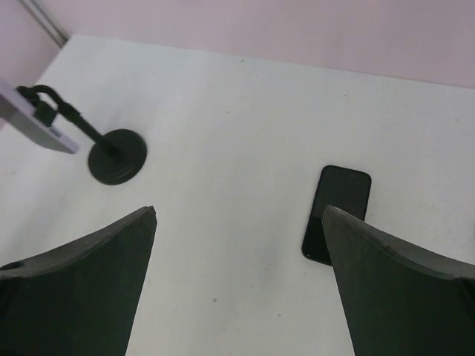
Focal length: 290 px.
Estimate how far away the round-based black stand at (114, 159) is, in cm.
51.8
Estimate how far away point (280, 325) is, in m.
0.384
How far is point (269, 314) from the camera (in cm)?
39.1
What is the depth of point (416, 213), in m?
0.412
